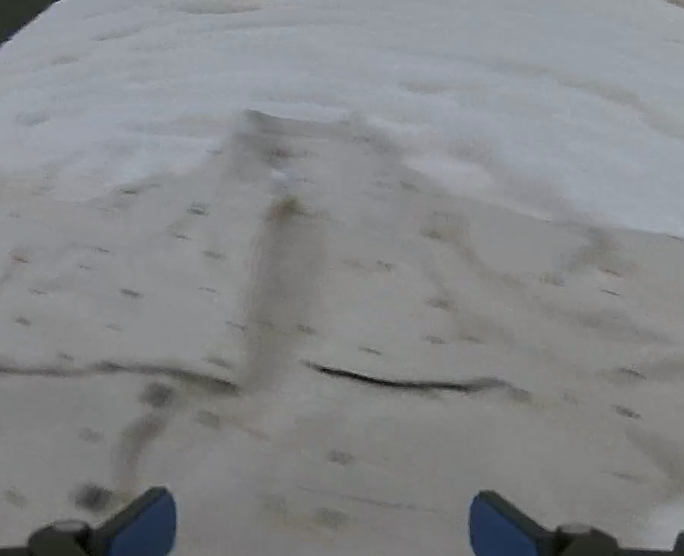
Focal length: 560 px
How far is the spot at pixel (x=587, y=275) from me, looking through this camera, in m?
0.350m
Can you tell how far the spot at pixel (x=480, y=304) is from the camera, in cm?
33.9cm
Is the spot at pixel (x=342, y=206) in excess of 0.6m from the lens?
no
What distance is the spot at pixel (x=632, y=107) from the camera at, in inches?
21.9in
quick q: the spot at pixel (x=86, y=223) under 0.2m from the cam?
no
